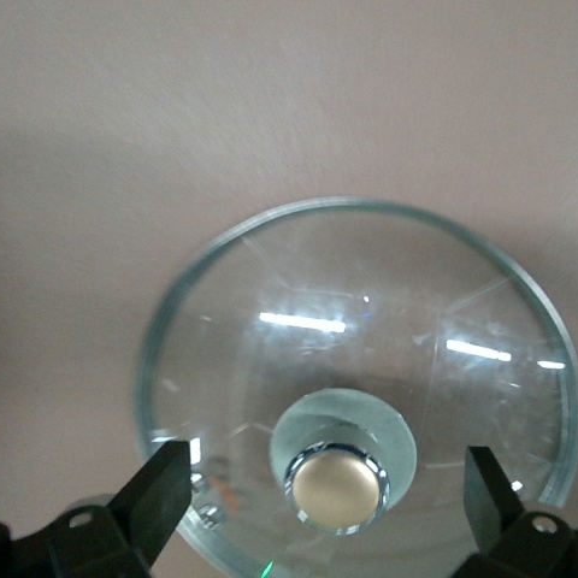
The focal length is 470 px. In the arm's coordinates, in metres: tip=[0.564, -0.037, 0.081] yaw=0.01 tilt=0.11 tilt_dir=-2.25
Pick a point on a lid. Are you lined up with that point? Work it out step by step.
Lid: at (331, 313)
Spot straight below the gripper: (338, 427)
Gap right in the picture ~ -0.009 m
Gap up in the picture ~ 0.038 m
Picture right, in the arm's axes = (cos(yaw), sin(yaw)) = (cos(0.01), sin(0.01)) = (1.000, 0.010)
Picture up, in the arm's axes = (-sin(yaw), cos(yaw)) = (-0.010, 1.000)
Move = gap right * picture right + gap up * picture up = -0.009 * (1.000, 0.010) + 0.038 * (-0.010, 1.000) = (-0.009, 0.038) m
Target = tip + move = (0.564, -0.037) + (-0.009, 0.038) = (0.555, 0.001) m
Distance to move = sqrt((-0.009)**2 + 0.038**2) = 0.039 m
Lined up (within 0.02 m)? 0.039 >= 0.02, so no
